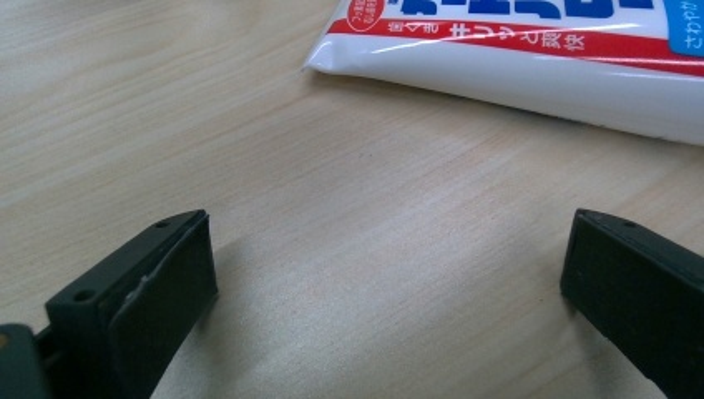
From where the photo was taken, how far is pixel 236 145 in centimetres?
11.9

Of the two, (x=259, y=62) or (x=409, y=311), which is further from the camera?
(x=259, y=62)

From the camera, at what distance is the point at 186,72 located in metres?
0.133

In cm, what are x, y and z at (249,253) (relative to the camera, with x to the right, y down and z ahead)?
(-2.9, 1.6, 10.2)

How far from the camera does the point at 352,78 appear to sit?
132 millimetres

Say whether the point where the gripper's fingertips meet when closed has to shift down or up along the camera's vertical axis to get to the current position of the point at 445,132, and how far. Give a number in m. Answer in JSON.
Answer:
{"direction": "up", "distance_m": 0.029}

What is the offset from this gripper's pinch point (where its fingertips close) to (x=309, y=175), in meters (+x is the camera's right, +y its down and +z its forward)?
(-0.024, -0.014, 0.002)

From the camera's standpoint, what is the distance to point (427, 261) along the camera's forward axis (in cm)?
10.2

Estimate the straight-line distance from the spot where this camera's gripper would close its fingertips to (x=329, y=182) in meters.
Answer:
0.021

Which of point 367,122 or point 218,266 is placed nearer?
point 218,266

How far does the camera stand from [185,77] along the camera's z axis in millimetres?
132

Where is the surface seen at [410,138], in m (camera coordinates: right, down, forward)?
(0.020, -0.020, 0.121)

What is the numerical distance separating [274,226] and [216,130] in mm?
42

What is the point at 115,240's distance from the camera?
104 mm

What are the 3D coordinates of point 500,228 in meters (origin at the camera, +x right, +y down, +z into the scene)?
(0.045, 0.009, 0.107)

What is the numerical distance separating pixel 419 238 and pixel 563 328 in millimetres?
44

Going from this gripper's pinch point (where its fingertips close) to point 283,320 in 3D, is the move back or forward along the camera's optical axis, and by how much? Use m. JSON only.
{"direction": "back", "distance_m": 0.018}

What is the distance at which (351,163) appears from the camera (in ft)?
0.381

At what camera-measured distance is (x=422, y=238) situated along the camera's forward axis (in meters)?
0.105

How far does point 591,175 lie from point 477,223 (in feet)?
0.143

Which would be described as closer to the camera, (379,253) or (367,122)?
(379,253)

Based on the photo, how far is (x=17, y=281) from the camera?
9.8 cm

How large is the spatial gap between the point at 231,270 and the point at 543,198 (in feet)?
0.316

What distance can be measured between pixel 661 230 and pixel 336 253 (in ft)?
0.323

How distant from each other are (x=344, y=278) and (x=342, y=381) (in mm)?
26
